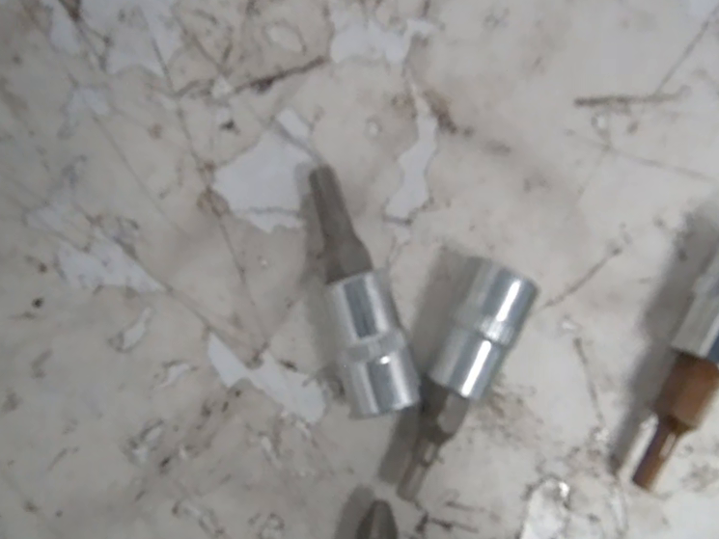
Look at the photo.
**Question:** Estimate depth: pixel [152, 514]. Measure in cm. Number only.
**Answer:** 9.3

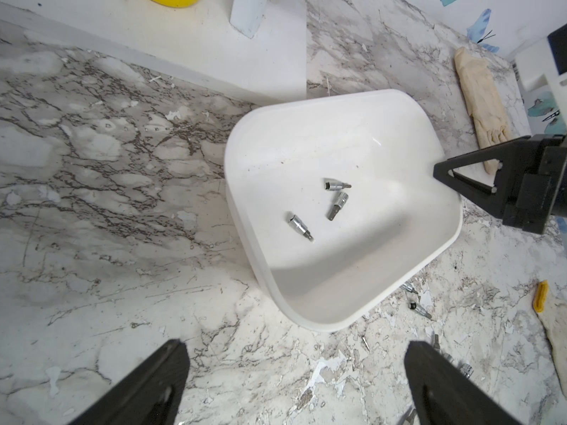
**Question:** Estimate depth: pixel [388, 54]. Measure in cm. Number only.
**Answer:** 37.7

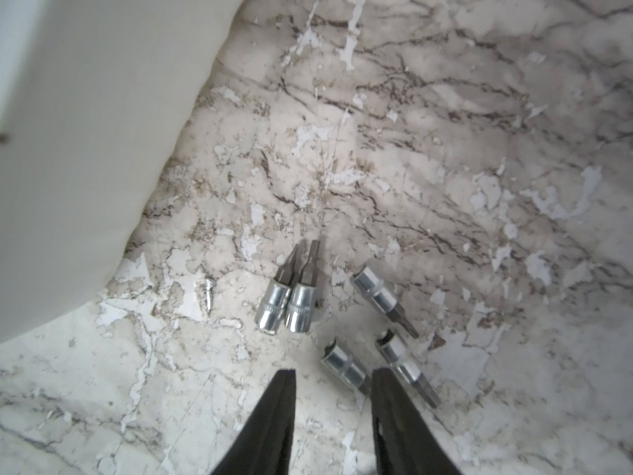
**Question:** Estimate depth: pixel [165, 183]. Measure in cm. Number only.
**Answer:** 11.5

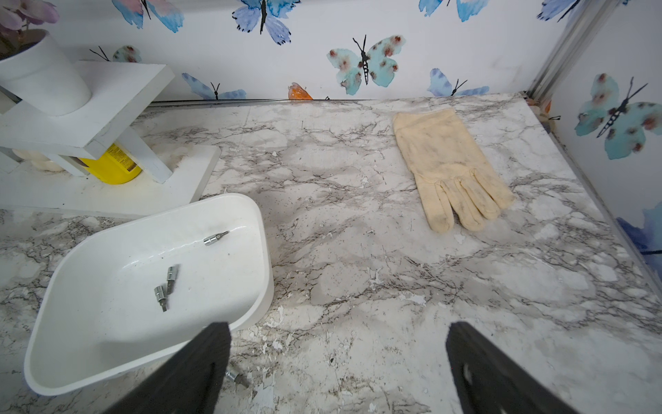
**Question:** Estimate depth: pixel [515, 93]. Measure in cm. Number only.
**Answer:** 49.3

